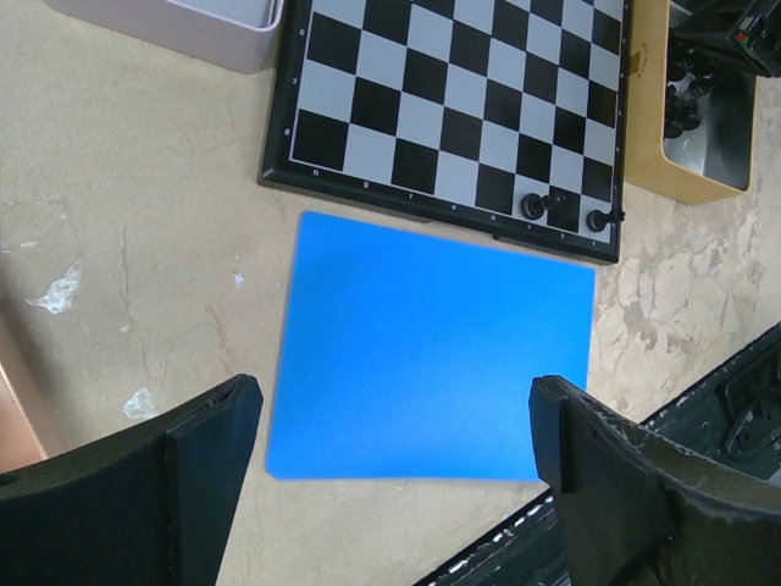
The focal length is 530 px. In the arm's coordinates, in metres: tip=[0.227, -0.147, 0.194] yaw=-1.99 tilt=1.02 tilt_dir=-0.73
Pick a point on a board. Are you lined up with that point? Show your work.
Board: at (448, 112)
Where the gripper would land, going straight down: (277, 372)
Gap right in the image ≈ 0.102 m
Gap up in the image ≈ 0.175 m
Image right, in the arm's axes = (cos(yaw), sin(yaw)) = (cos(-1.99), sin(-1.99)) = (-0.407, -0.913)
Image up, in the arm's axes = (-sin(yaw), cos(yaw)) = (0.913, -0.407)
Move = gap right × image right + gap up × image up = 0.102 × (-0.407, -0.913) + 0.175 × (0.913, -0.407) = (0.118, -0.164) m
New position = tip + move = (0.227, -0.147) + (0.118, -0.164) = (0.345, -0.311) m
Distance to move = √(0.118² + (-0.164)²) = 0.202 m
Lined up (within 0.02 m)? 0.202 ≥ 0.02, so no
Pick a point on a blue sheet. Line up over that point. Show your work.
Blue sheet: at (430, 322)
Where the gripper would land, going straight down: (277, 372)
Gap right in the image ≈ 0.097 m
Gap up in the image ≈ 0.032 m
Image right, in the arm's axes = (cos(yaw), sin(yaw)) = (cos(-1.99), sin(-1.99)) = (-0.407, -0.913)
Image up, in the arm's axes = (-sin(yaw), cos(yaw)) = (0.913, -0.407)
Move = gap right × image right + gap up × image up = 0.097 × (-0.407, -0.913) + 0.032 × (0.913, -0.407) = (-0.010, -0.102) m
New position = tip + move = (0.227, -0.147) + (-0.010, -0.102) = (0.217, -0.249) m
Distance to move = √((-0.010)² + (-0.102)²) = 0.102 m
Lined up before moving (within 0.02 m)? 0.102 ≥ 0.02, so no
